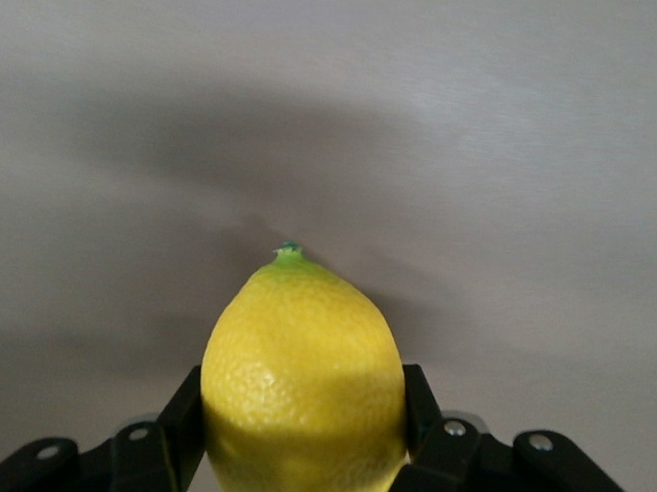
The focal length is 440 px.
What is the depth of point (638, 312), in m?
0.180
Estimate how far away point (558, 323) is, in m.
0.182
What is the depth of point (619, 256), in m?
0.175
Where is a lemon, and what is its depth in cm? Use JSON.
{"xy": [303, 394], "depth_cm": 11.3}
